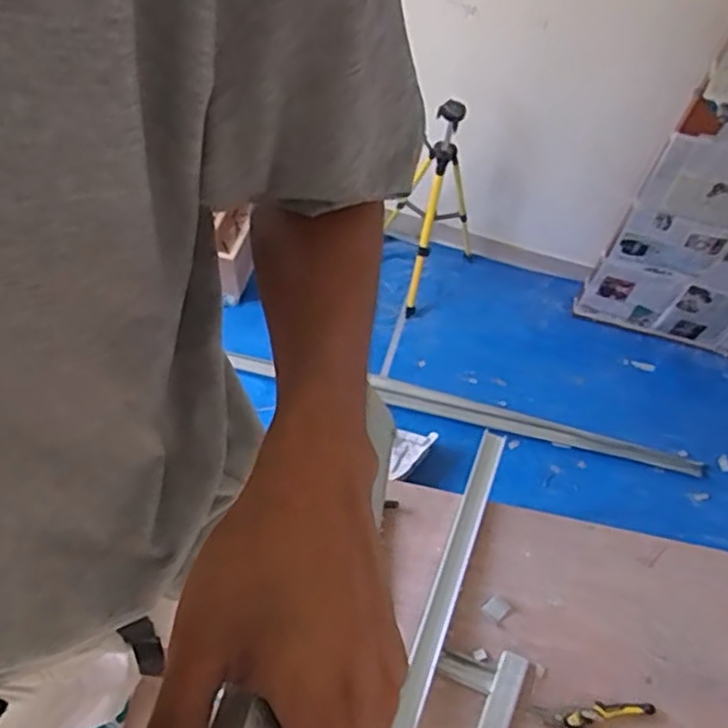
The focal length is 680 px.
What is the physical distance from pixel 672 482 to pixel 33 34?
242.5 cm

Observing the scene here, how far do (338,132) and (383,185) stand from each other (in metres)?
0.057

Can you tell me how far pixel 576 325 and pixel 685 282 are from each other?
0.424 m

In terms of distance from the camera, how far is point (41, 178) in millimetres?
244

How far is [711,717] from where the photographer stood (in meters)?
1.292

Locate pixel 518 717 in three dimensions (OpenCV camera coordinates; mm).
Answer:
(296, 678, 1266)

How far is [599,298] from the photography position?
255.3 cm

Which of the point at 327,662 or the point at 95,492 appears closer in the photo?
the point at 327,662

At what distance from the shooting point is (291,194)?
13.76 inches

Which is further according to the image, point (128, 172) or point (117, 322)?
point (117, 322)

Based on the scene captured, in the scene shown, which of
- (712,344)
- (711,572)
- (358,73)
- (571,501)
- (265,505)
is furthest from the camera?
(712,344)

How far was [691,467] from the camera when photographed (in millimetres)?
2321

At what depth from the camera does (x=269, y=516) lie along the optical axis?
25.0 cm

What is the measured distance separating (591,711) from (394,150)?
1270 millimetres

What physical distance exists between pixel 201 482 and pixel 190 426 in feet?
0.120

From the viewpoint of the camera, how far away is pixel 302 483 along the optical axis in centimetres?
25.5

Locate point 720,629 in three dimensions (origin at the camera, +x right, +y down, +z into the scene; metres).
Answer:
(0.729, 0.544, 1.365)

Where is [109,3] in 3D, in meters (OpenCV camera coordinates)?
(-0.079, -0.111, 0.214)

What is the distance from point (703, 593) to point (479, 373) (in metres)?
1.241

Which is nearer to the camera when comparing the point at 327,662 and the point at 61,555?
the point at 327,662

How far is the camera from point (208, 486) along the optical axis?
430mm

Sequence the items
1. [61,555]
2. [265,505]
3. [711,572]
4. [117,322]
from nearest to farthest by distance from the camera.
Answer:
[265,505], [117,322], [61,555], [711,572]

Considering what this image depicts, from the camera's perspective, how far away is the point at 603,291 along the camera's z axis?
2.511m
